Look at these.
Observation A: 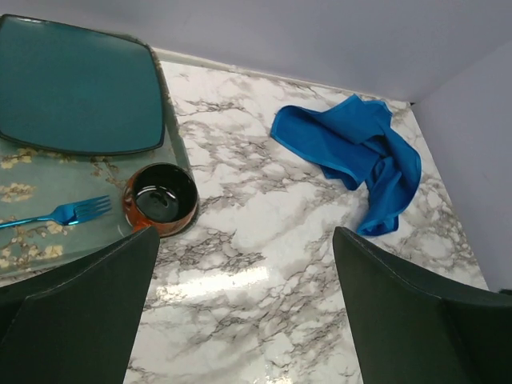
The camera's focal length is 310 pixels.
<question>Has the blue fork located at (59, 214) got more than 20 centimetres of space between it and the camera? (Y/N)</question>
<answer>Y</answer>
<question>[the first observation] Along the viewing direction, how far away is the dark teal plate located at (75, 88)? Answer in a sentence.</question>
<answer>It's about 37 centimetres away.</answer>
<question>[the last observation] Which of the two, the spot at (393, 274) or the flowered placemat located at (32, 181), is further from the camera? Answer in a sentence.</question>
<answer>My answer is the flowered placemat located at (32, 181).</answer>
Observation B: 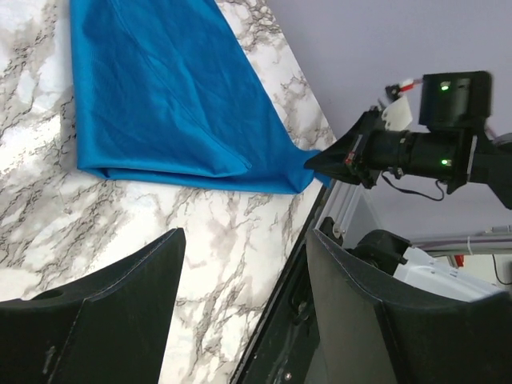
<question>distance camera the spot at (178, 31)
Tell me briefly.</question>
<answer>About 39 centimetres from the camera.</answer>
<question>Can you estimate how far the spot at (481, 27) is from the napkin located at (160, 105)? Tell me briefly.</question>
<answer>Roughly 50 centimetres in a straight line.</answer>
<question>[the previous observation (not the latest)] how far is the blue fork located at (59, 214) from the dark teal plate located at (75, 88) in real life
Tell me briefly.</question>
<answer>15 centimetres or so.</answer>
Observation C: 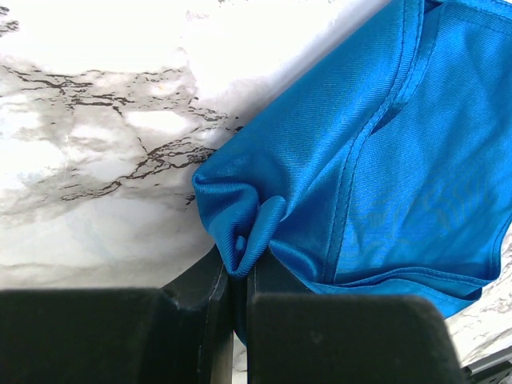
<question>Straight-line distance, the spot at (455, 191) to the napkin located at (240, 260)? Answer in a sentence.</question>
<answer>I get 17 centimetres.</answer>
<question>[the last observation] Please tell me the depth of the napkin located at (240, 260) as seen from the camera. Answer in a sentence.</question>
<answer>I'd estimate 10 centimetres.</answer>
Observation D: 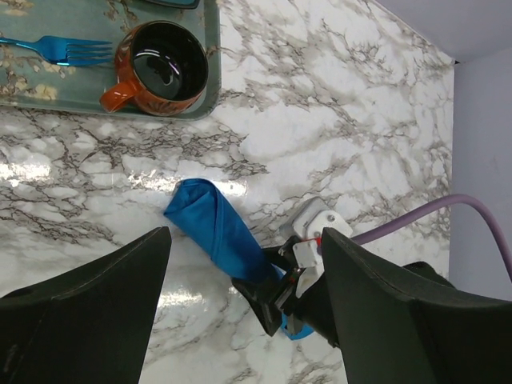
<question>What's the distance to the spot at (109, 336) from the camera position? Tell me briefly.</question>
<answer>9 centimetres, roughly.</answer>
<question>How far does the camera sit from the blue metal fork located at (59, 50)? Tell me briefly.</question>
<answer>27 centimetres from the camera.</answer>
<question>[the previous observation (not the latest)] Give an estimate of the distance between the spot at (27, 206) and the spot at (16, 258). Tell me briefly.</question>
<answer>Approximately 2 centimetres.</answer>
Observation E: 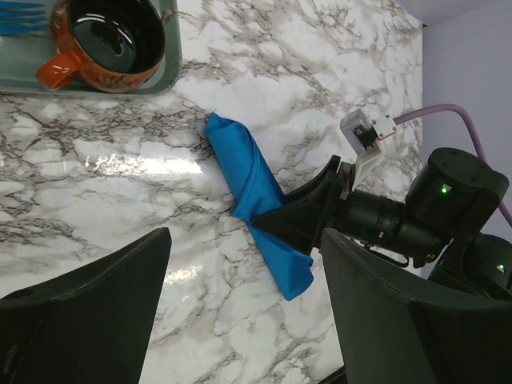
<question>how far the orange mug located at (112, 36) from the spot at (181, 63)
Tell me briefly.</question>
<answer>~7 centimetres</answer>
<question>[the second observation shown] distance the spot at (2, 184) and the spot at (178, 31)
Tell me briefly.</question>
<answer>Best guess: 27 centimetres.</answer>
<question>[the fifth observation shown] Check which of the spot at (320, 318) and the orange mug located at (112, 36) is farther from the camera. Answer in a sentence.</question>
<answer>My answer is the spot at (320, 318).</answer>
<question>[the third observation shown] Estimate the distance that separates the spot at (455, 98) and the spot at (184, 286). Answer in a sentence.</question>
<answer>It comes to 17 centimetres.</answer>
